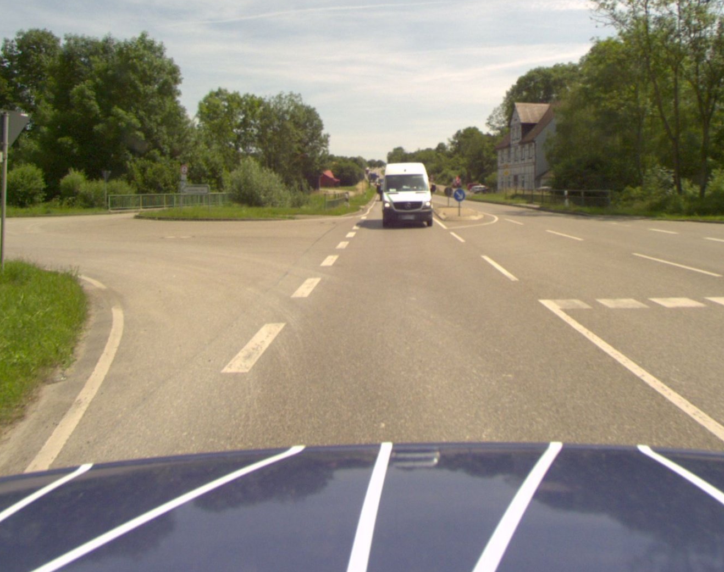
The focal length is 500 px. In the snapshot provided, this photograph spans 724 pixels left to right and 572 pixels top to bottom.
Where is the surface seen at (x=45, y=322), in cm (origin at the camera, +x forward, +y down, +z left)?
(604, 36, 356)

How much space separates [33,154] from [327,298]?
38.7 meters

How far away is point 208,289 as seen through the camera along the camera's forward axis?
892 centimetres

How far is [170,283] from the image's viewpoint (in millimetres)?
9492

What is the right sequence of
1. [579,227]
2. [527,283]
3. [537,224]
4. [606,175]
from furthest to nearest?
[606,175] → [537,224] → [579,227] → [527,283]

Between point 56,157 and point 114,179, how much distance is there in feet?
27.3

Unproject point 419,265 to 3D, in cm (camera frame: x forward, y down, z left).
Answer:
(1082, -49, -127)

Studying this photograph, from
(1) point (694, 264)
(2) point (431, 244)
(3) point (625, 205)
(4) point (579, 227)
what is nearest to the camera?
(1) point (694, 264)

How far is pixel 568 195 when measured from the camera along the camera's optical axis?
2875 cm

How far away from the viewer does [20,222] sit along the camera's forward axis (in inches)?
1014

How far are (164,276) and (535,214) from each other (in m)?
21.6

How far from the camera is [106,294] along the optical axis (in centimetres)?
868

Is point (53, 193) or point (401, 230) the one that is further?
point (53, 193)

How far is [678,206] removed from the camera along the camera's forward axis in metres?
23.8

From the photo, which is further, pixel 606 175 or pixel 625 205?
pixel 606 175

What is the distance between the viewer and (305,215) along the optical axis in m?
27.0

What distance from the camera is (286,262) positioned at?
11.8 m

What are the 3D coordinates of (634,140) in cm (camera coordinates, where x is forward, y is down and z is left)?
(4122, -1267, -2402)

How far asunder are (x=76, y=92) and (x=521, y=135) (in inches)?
2202

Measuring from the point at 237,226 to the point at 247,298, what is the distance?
46.3 feet

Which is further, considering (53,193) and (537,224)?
(53,193)

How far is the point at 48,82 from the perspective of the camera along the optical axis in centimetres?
4855

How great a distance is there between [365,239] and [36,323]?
11.3m
